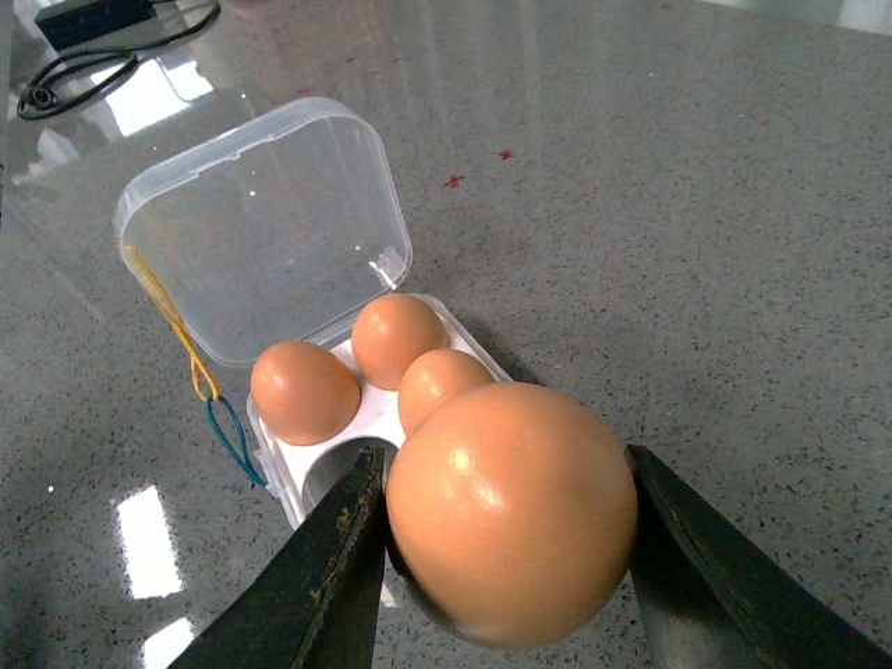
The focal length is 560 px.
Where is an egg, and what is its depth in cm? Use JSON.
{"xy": [509, 509], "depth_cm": 7.8}
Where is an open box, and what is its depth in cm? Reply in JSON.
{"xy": [280, 481], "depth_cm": 21.5}
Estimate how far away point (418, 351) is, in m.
0.230
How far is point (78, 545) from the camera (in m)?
0.260
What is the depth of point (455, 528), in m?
0.079
